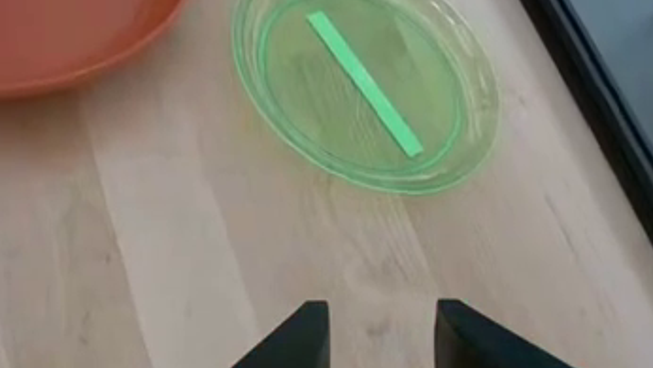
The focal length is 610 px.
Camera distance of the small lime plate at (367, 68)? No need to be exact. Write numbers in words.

thirty-five centimetres

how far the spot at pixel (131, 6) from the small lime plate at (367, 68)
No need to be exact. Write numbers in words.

thirteen centimetres

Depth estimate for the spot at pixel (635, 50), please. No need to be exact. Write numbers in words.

two hundred five centimetres

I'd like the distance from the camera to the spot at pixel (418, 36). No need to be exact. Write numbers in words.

thirty-seven centimetres

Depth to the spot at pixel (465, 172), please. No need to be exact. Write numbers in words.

thirty-four centimetres

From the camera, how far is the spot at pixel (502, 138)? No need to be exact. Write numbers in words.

thirty-six centimetres

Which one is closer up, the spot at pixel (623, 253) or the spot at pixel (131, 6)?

the spot at pixel (131, 6)

